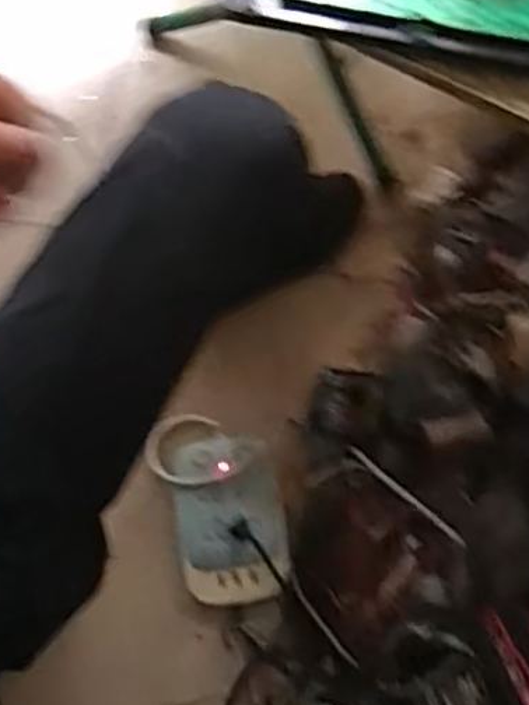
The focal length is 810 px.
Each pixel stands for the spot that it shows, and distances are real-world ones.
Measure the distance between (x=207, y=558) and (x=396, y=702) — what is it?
0.802 feet

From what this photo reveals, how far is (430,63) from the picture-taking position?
0.578 m

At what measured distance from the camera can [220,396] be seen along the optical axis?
1.000 metres

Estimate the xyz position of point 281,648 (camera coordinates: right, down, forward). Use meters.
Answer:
(0.016, 0.318, 0.939)

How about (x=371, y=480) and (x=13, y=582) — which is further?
(x=371, y=480)

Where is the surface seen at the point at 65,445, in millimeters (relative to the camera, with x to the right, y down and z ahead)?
(-137, 61, 557)

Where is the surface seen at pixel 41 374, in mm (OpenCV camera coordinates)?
(-152, 13, 549)

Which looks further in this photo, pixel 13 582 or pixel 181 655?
pixel 181 655

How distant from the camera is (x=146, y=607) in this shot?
3.149ft

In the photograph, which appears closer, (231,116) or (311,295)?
(231,116)

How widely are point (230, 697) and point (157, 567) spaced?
157 millimetres

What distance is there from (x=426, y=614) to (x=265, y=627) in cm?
17.8

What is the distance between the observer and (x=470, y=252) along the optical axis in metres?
0.944

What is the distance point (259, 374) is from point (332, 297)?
0.135 meters

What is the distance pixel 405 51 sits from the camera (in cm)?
57.4

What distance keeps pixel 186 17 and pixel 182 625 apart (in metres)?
0.748

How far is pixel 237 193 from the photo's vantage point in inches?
21.26

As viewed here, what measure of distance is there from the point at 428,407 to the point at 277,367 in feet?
0.617

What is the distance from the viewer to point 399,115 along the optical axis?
41.03 inches

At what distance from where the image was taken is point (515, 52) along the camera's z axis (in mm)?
571

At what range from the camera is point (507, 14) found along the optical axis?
57.7 cm
